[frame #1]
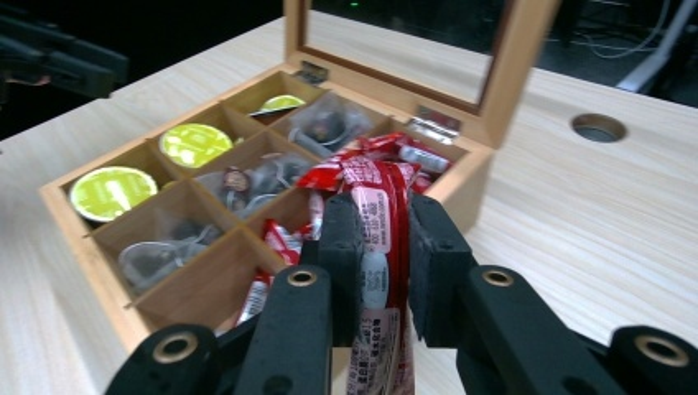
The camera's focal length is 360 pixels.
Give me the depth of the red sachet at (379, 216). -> 8.5 centimeters
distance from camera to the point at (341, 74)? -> 31.1 centimeters
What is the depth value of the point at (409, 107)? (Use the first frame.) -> 27.2 centimeters
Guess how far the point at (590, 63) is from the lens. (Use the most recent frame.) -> 160.3 centimeters
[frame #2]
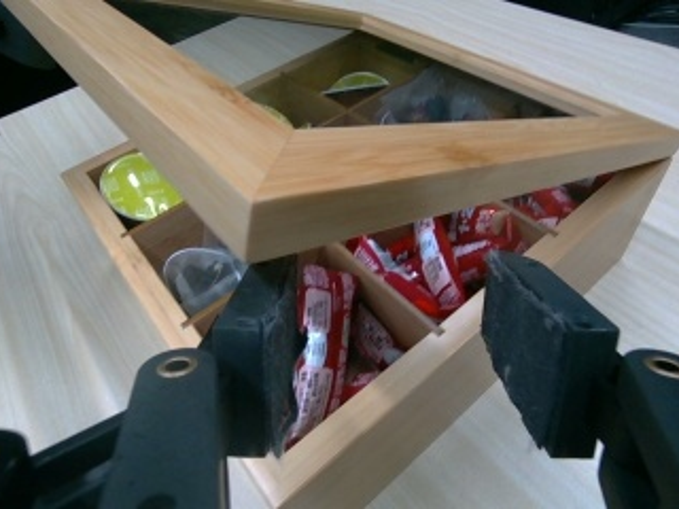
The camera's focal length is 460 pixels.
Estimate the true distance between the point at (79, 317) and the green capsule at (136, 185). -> 9.8 centimeters
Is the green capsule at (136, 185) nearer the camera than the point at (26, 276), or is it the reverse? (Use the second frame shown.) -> The green capsule at (136, 185)
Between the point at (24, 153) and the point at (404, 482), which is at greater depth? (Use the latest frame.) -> The point at (24, 153)
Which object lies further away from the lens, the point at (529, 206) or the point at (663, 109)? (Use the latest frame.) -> The point at (663, 109)
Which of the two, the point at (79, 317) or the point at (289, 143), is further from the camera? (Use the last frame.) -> The point at (79, 317)
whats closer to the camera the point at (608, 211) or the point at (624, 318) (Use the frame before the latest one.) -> The point at (624, 318)
